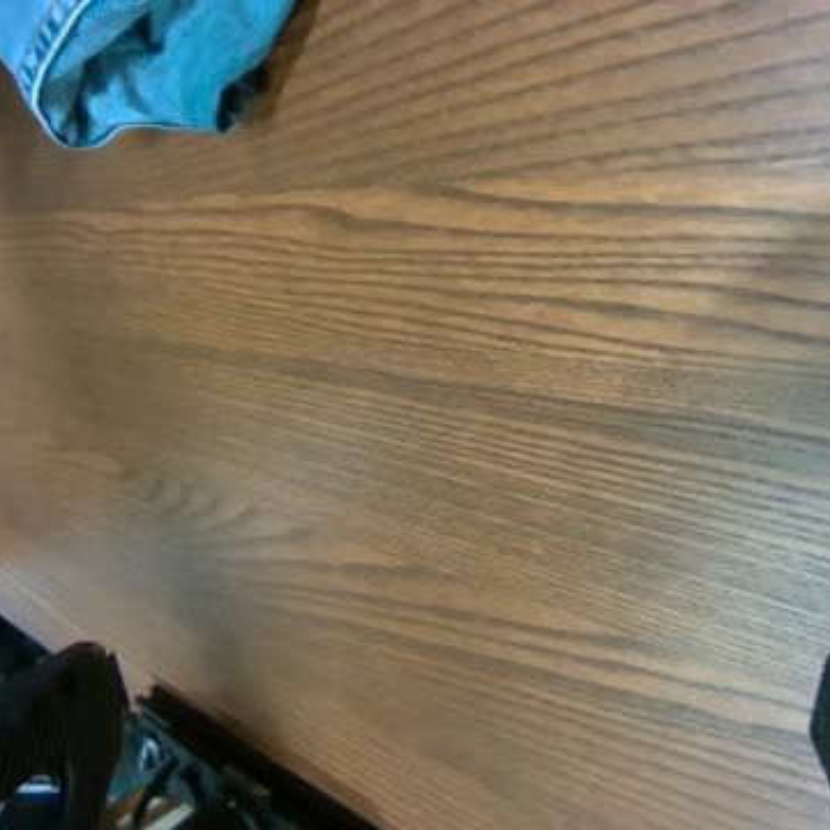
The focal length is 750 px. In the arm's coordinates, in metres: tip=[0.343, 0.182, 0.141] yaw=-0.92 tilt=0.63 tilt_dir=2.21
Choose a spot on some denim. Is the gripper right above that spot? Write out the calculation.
Denim: pixel (123, 65)
Going straight down, the gripper lands at: (791, 359)
Offset right in the picture ≈ -0.256 m
Offset up in the picture ≈ 0.075 m
Picture right, in the arm's axes = (cos(yaw), sin(yaw)) = (cos(-0.92), sin(-0.92)) = (0.606, -0.796)
Picture up, in the arm's axes = (-sin(yaw), cos(yaw)) = (0.796, 0.606)
Move = offset right × picture right + offset up × picture up = -0.256 × (0.606, -0.796) + 0.075 × (0.796, 0.606) = (-0.095, 0.249) m
Goal = tip + move = (0.343, 0.182) + (-0.095, 0.249) = (0.248, 0.431) m
Distance to move = √((-0.095)² + 0.249²) = 0.267 m
Lined up (within 0.02 m)? 0.267 ≥ 0.02, so no
